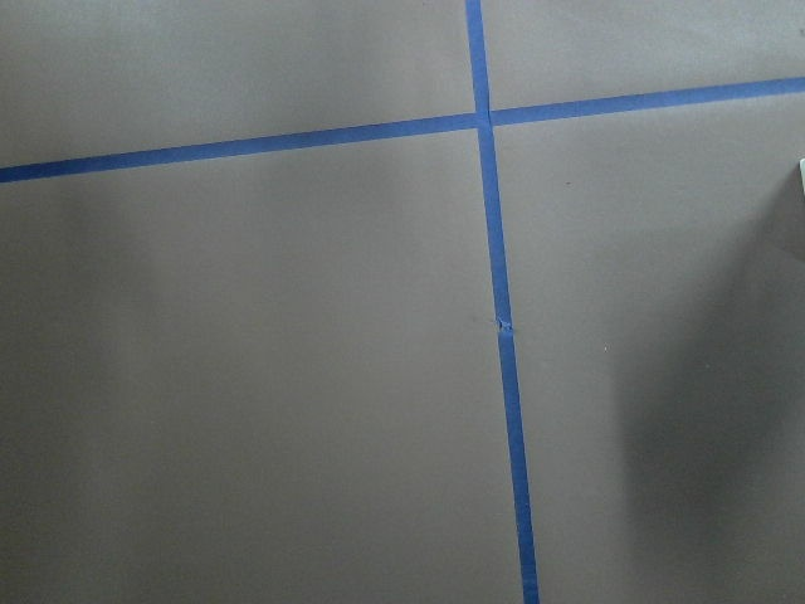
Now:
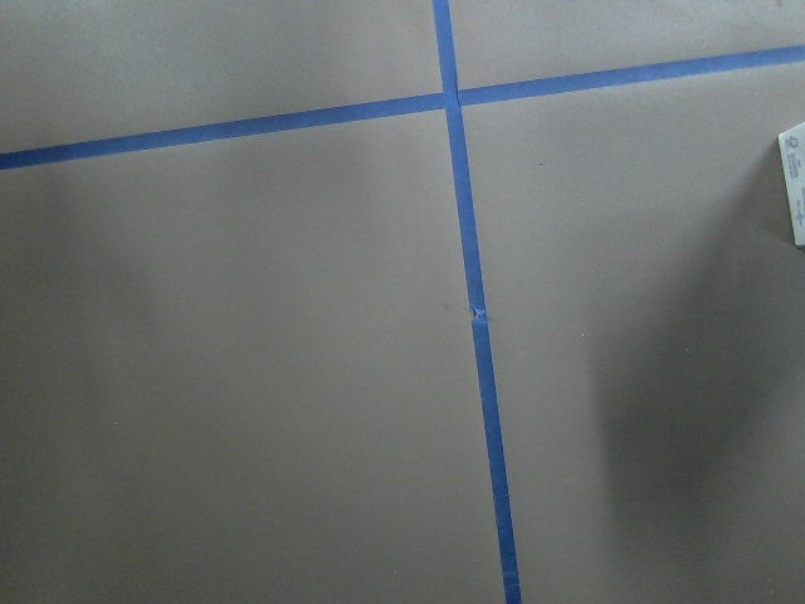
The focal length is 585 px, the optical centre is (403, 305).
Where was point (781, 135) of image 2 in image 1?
[802, 160]
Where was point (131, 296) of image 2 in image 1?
[170, 300]
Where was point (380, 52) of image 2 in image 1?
[416, 73]
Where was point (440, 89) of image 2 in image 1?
[473, 110]
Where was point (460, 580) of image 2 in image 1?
[480, 587]
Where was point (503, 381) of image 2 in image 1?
[527, 393]
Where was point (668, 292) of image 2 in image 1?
[690, 310]
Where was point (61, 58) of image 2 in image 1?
[112, 72]
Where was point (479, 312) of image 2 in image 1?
[505, 324]
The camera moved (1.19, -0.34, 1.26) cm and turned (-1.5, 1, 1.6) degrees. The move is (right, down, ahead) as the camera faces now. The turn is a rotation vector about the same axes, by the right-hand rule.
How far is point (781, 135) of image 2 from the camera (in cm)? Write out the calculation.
In image 1: (802, 160)
Lens distortion: small
Without the rotation = (802, 160) rotated by (1.5, -1, -1.6) degrees = (786, 134)
Parallax in x = 786 − 781 = 5 px, too small to triangulate
Depth by eye ≈ 35.4 cm
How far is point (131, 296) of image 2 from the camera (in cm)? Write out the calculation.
In image 1: (170, 300)
Lens distortion: small
Without the rotation = (170, 300) rotated by (1.5, -1, -1.6) degrees = (158, 291)
Parallax in x = 158 − 131 = 27 px
Pixels from centre = 158 − 403 = -245 px
Depth = (focal length × move right − pixels from centre × move ahead) / parallax = (585 × 1.19 − (-245) × 1.26) / 27 = (696.15 − (-308.7)) / 27 = 1004.85 / 27 = 37.2 cm
